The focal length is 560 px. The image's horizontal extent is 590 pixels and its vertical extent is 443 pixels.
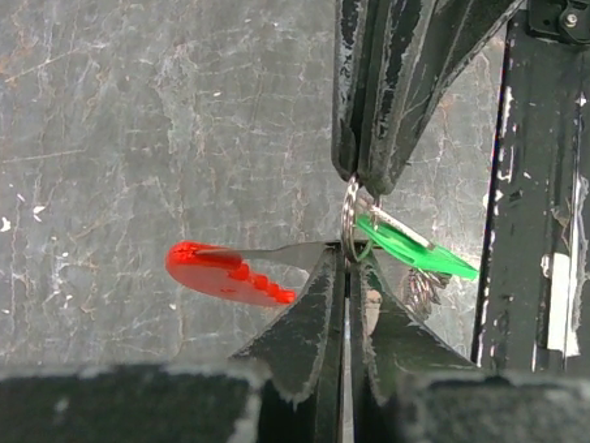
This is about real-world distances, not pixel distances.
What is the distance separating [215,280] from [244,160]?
0.257 meters

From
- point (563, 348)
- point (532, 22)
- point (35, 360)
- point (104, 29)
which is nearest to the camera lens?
point (563, 348)

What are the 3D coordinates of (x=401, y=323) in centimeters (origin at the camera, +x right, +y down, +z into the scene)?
(1.8, 1.7, 9.5)

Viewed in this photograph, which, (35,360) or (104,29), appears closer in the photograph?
(35,360)

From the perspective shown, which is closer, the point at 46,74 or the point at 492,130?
the point at 492,130

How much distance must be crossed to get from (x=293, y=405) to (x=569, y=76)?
1.549 feet

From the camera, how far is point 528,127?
1.403 ft

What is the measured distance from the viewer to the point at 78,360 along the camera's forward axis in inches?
16.01

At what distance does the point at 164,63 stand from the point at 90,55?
0.062 m

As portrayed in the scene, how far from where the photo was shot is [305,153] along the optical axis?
43.6 cm

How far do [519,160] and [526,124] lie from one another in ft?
0.108

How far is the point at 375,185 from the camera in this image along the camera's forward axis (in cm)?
11.6

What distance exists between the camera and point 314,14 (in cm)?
46.9

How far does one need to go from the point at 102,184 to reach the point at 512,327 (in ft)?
1.049

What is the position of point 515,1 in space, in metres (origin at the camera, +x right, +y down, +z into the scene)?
(0.051, -0.051, 0.124)

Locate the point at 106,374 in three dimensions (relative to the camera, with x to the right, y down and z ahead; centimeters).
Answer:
(-1.1, 0.9, 3.5)

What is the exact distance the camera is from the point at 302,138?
1.441ft

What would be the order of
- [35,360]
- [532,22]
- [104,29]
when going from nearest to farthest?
1. [35,360]
2. [532,22]
3. [104,29]

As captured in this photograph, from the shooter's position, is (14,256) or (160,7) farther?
(160,7)

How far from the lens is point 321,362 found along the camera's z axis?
0.262ft

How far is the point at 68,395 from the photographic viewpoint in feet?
0.114

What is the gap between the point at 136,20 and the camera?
1.571ft
